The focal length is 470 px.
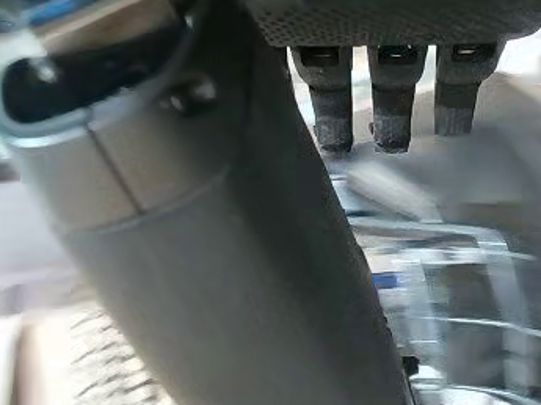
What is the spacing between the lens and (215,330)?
0.227 feet

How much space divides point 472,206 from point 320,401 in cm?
21.8

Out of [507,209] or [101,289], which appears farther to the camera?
[507,209]

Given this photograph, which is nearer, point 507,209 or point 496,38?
point 496,38

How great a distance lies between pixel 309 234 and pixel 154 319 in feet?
0.083

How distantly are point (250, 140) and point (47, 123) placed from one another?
0.074 ft

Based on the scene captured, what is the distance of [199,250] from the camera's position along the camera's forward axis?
62 millimetres

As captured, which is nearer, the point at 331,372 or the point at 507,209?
the point at 331,372

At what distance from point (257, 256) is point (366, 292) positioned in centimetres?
2.9

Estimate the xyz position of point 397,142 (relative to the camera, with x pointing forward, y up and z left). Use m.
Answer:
(0.158, 0.021, -0.043)

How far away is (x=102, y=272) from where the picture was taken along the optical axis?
6.9 centimetres

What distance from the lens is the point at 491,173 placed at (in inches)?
8.13

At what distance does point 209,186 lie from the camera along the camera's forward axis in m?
0.059

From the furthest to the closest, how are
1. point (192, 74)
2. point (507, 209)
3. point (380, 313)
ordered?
1. point (507, 209)
2. point (380, 313)
3. point (192, 74)

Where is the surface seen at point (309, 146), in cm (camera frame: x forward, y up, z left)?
(7.8, 0.9, -0.7)

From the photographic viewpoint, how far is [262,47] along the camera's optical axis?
67 millimetres

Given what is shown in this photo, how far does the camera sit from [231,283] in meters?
0.065

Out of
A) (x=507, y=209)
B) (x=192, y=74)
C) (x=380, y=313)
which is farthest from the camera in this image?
(x=507, y=209)

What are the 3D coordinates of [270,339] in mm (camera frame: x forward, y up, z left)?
(70, -21, 0)

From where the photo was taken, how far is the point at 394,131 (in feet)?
0.511

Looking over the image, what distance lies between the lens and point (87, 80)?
6.1 cm

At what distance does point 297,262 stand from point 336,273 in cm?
1.1
